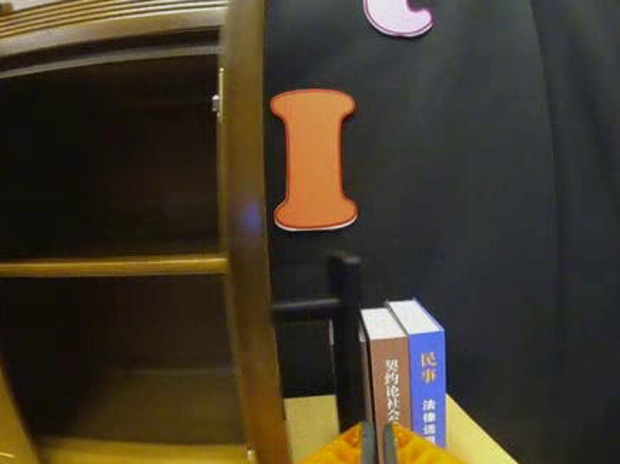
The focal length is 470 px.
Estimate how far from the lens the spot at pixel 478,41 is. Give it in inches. 37.2 inches
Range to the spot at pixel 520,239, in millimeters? 954 millimeters
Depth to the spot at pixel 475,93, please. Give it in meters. 0.952 meters
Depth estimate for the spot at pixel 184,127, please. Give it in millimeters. 743 millimeters
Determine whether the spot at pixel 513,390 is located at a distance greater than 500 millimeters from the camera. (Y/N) Y
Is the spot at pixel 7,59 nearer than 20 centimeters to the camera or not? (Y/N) N
